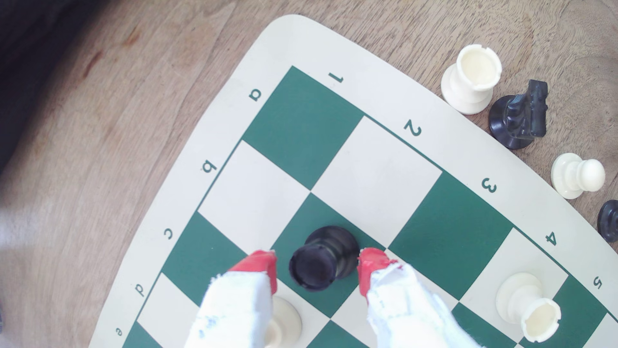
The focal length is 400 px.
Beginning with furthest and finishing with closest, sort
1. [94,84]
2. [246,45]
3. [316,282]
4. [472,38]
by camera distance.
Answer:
[94,84] → [246,45] → [472,38] → [316,282]

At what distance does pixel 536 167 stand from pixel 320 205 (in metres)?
0.091

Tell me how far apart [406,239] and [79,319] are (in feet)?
0.665

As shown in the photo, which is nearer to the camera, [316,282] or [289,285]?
[316,282]

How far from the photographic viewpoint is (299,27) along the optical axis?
0.530ft

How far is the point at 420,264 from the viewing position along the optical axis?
150 mm

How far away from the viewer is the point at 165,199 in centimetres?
17.4

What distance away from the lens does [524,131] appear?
12.2 centimetres

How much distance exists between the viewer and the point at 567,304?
0.442ft

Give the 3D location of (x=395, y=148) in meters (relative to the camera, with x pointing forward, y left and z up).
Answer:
(0.153, -0.027, 0.013)

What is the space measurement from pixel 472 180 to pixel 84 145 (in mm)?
201

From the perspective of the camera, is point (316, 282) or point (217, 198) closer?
point (316, 282)

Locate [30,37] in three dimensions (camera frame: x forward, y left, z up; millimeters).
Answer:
(157, 183, 90)

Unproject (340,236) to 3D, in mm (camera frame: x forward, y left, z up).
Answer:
(147, -6, -20)

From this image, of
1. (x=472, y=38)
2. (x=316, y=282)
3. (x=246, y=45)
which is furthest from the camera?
(x=246, y=45)

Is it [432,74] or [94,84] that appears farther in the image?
[94,84]

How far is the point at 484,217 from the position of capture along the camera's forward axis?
5.69 inches

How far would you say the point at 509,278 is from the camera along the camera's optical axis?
0.460ft

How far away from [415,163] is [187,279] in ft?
0.373

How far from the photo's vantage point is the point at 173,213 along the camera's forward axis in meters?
0.172

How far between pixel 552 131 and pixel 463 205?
0.170ft

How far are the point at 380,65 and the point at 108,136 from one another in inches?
5.67

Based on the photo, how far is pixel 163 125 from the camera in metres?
0.175
